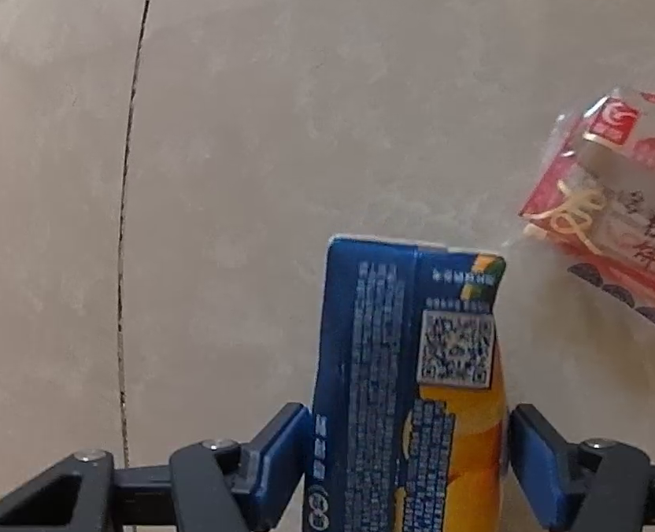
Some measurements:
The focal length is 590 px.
<question>is pixel (420, 353) nearer to camera compared to pixel (168, 350)
(Y/N)</question>
<answer>Y</answer>
<question>Pixel (605, 79) — depth? In cm, please. Round it.</question>
<answer>Pixel (605, 79) is at a depth of 20 cm.</answer>
<question>Locate the red snack wrapper and estimate the distance from the camera (cm). Write not visible for anything that's not in the picture.</question>
<answer>(654, 220), 16 cm</answer>
